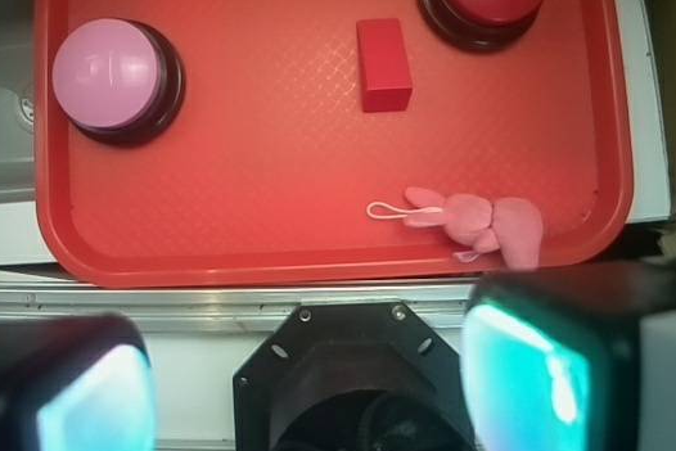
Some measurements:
To push the pink plush toy off the farther of the photo's left and right edges, which side of it do I poke, left or right? Answer in JSON.
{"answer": "right"}
From the camera's view, to catch the pink button seen at (113, 77) before it topples sideways into the pink plush toy, put the support on its left or right side? Answer in JSON.
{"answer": "right"}
